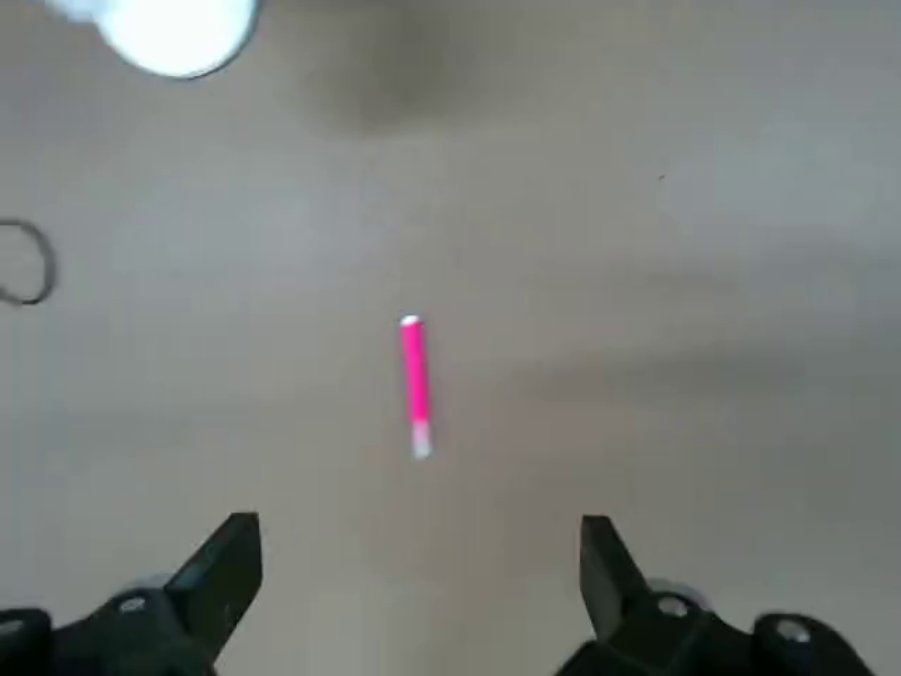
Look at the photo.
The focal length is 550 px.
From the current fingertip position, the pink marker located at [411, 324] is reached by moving 35 millimetres to the left, 26 millimetres up and 348 millimetres forward.
